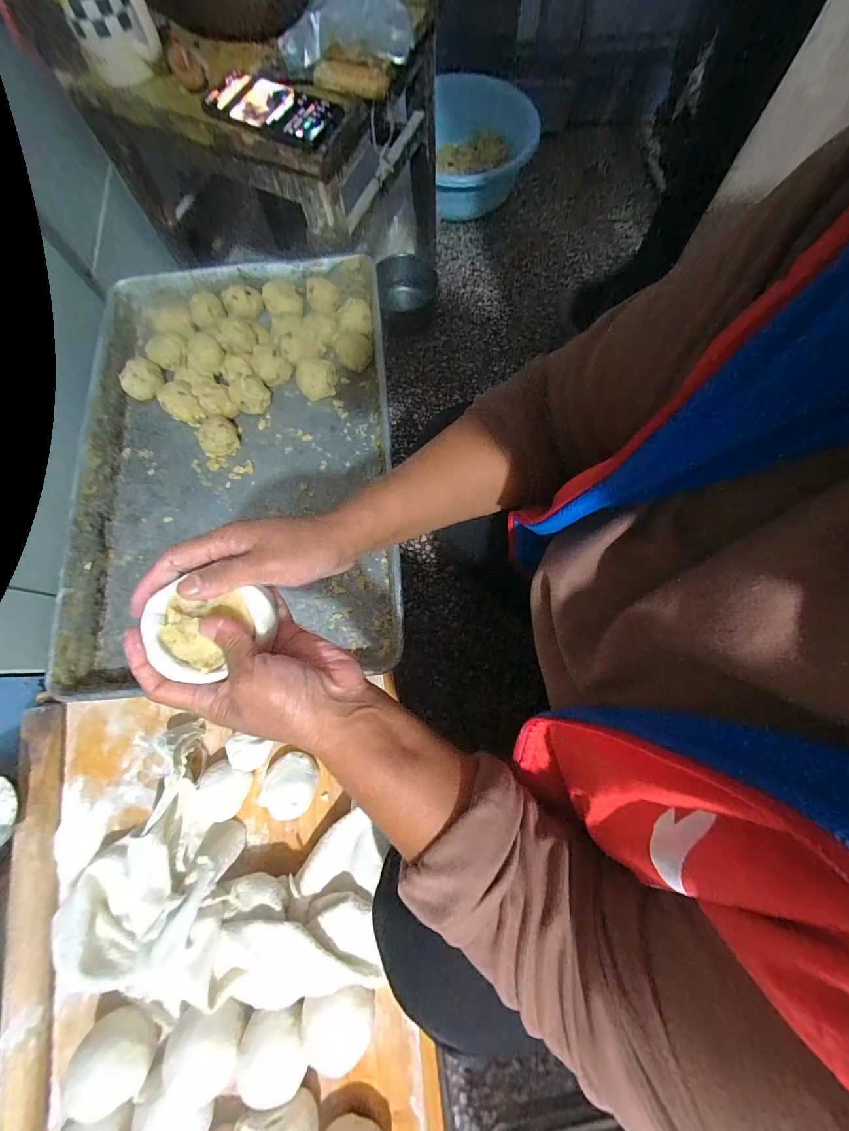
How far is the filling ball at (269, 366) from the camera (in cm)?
53.1
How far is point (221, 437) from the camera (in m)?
0.489
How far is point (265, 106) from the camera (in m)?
0.451
